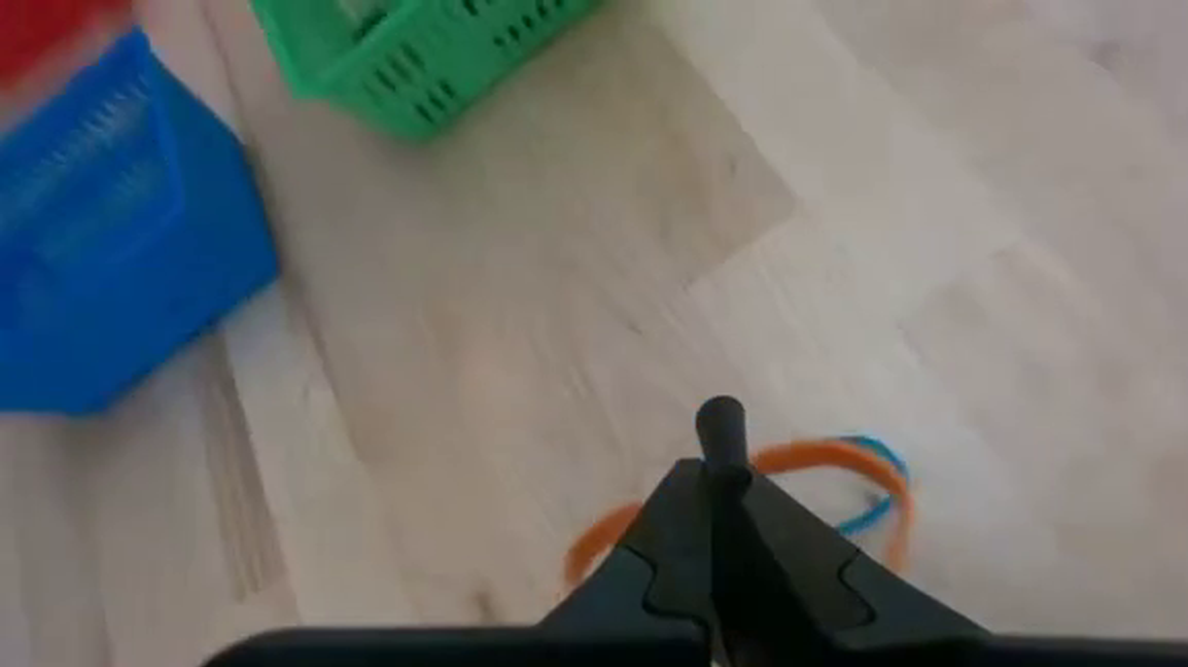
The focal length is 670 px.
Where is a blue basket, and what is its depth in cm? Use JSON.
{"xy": [89, 318], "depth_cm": 25.8}
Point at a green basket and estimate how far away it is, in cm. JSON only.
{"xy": [400, 58], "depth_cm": 23.9}
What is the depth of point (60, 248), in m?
0.333
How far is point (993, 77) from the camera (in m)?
0.212
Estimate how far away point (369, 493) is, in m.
0.251
